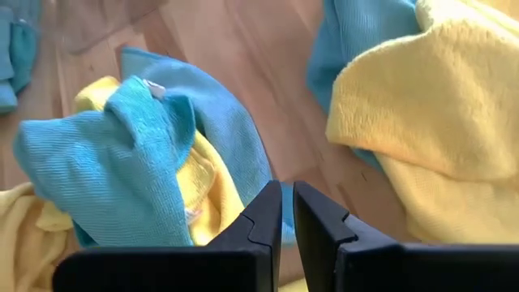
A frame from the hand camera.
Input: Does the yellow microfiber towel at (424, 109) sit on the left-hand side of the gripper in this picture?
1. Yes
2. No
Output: 2. No
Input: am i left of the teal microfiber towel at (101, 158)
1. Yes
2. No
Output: 2. No
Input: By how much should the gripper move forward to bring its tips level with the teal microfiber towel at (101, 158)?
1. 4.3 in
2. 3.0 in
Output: 2. 3.0 in
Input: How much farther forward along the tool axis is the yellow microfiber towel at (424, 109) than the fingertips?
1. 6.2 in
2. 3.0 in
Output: 2. 3.0 in
